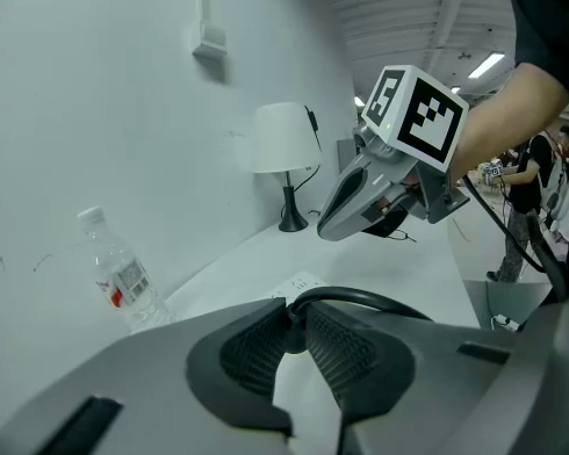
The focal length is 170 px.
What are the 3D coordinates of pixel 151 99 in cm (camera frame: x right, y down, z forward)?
(-28.0, -25.8, 25.9)

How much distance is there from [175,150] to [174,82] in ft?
0.528

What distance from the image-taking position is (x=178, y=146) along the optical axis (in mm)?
335

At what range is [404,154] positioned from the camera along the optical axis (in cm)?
11.9

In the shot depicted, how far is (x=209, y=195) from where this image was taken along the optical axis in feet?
1.383

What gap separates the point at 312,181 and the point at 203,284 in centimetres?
69.0

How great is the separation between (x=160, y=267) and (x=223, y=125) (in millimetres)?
385

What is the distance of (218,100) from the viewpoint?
38.9 centimetres

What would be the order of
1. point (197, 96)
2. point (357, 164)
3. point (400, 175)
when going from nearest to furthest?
point (400, 175) → point (357, 164) → point (197, 96)

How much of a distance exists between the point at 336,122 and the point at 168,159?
1166mm

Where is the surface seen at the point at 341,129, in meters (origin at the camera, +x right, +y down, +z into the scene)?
(0.448, -0.770, 1.205)

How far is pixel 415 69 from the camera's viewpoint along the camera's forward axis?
0.075 m

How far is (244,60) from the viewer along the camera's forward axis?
1.367 ft

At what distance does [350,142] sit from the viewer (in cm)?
109.3

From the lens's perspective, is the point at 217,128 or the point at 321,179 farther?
the point at 321,179

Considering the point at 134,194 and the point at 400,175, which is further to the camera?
the point at 134,194

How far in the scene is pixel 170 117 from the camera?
0.994ft
